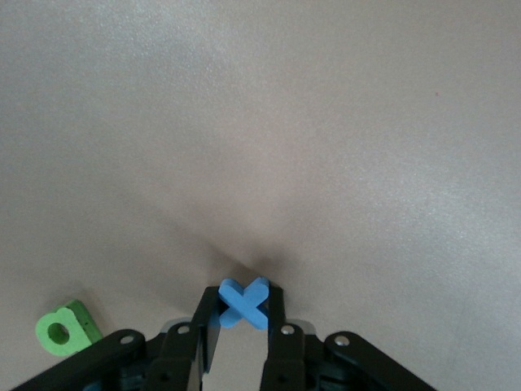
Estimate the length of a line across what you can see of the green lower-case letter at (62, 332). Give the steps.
Real size ≈ 2.7 cm
Endpoints: (41, 345), (90, 316)
Apparent size = √((90 − 41)² + (345 − 316)²) = 57 px
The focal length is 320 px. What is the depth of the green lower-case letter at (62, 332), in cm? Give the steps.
Depth = focal length × real size / apparent size = 320 × 2.7 / 57 = 15.2 cm
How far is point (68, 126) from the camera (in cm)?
14.5
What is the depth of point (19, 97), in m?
0.143
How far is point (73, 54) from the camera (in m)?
0.139
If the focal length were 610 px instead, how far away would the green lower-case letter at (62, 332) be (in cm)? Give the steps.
Depth = focal length × real size / apparent size = 610 × 2.7 / 57 = 28.9 cm
